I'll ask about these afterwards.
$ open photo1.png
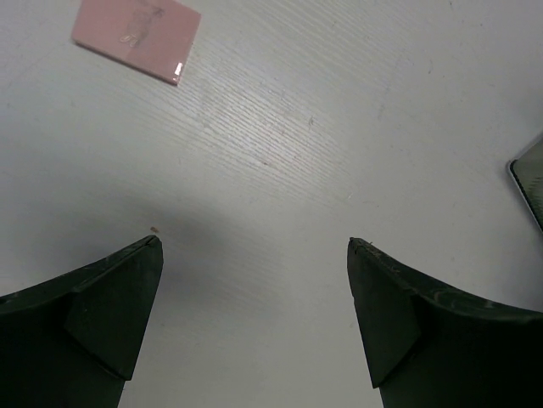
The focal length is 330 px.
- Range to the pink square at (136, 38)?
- 233mm.
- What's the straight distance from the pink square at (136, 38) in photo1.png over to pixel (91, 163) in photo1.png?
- 94mm.
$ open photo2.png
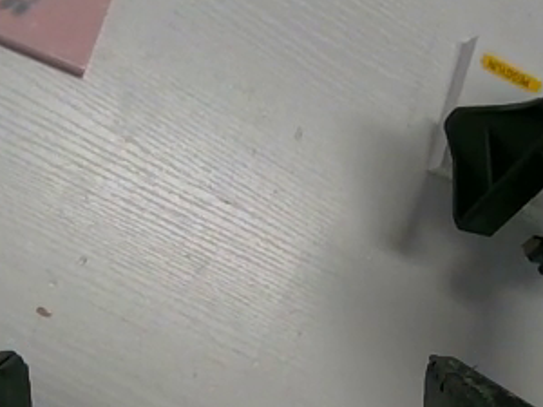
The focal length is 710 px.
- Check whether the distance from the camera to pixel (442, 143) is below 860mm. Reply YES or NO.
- YES.
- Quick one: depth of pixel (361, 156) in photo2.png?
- 378mm.
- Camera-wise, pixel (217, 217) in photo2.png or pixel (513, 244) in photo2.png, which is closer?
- Pixel (217, 217) in photo2.png.
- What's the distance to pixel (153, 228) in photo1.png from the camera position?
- 256mm.
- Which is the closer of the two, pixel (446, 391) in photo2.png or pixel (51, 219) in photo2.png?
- Pixel (446, 391) in photo2.png.
